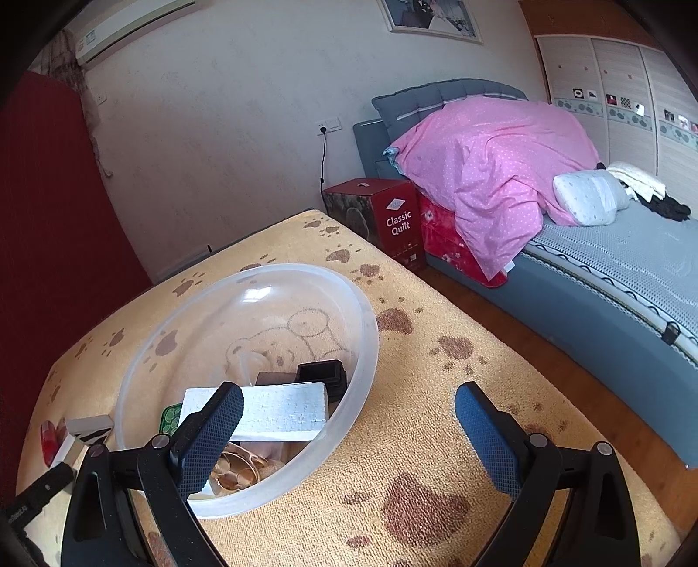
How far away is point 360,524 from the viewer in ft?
0.329

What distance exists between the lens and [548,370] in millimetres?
792

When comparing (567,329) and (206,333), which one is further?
(567,329)

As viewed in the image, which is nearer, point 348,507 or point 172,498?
point 172,498

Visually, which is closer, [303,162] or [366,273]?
[366,273]

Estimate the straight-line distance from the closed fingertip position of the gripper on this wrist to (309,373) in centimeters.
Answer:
3.7

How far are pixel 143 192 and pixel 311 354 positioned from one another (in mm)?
1635

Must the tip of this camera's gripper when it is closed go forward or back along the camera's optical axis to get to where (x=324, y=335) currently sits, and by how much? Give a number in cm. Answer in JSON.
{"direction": "forward", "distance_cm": 8.2}

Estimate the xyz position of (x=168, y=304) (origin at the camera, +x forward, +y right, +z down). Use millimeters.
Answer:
(333, -270, -5)

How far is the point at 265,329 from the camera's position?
23.3cm

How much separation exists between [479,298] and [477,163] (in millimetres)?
624

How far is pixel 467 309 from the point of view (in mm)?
1151

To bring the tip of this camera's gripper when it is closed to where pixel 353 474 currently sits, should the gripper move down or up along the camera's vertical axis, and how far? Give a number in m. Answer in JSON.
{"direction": "down", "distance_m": 0.051}

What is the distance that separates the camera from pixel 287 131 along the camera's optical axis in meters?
1.310

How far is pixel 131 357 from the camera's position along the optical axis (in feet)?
0.834

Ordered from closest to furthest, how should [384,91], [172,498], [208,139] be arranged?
[172,498]
[208,139]
[384,91]

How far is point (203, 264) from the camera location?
41.2 centimetres

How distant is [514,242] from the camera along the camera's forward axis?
0.848 metres

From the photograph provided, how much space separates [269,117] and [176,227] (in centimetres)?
84.6

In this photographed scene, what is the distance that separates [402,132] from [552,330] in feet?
4.314

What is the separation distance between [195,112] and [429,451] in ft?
5.719

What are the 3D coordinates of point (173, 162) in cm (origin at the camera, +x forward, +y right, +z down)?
(111.7, -100.3, -82.6)

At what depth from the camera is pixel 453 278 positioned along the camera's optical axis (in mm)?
1312

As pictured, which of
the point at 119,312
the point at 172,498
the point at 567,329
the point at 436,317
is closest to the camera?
the point at 172,498

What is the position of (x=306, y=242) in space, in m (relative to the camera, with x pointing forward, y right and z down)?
(0.363, -0.061, -0.091)

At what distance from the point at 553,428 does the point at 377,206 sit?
1203 mm

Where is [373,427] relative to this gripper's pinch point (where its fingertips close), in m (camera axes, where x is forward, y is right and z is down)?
(0.014, 0.012, 0.032)
